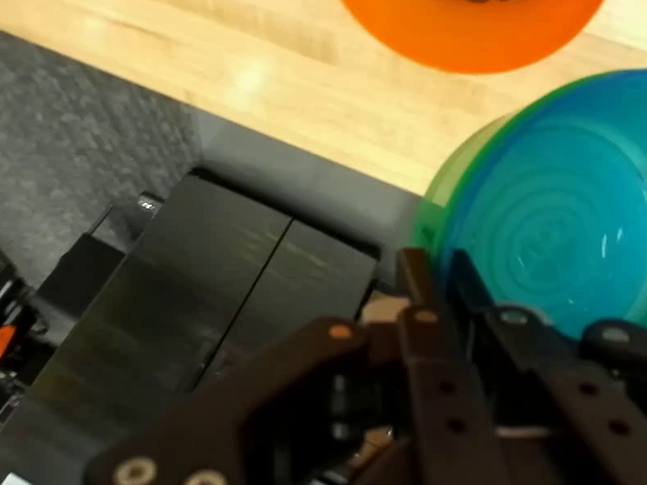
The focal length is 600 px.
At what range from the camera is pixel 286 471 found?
0.108 metres

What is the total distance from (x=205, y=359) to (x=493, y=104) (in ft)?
5.953

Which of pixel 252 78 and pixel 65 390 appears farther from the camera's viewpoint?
pixel 65 390

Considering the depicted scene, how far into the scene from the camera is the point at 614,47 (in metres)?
0.284

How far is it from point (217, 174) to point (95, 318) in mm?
690

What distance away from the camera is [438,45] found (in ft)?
0.910

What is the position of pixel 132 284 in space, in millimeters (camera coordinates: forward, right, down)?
(2166, -687, 152)

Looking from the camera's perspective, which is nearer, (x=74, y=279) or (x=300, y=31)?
(x=300, y=31)

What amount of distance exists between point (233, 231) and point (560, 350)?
2.166m

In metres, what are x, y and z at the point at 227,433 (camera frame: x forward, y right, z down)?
(0.092, -0.015, 0.029)

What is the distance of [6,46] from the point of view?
220.8 cm

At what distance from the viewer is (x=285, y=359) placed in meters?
0.111

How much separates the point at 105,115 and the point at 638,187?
2.357 meters

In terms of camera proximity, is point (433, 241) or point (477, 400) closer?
point (477, 400)

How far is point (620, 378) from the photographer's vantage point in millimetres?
114

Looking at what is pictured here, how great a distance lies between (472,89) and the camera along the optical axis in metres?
0.344

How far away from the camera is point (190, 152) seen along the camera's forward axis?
2.268 m

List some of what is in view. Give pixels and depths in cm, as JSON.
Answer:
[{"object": "green bowl", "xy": [622, 218], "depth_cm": 20.1}, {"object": "orange bowl", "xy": [459, 38], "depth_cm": 27.7}]
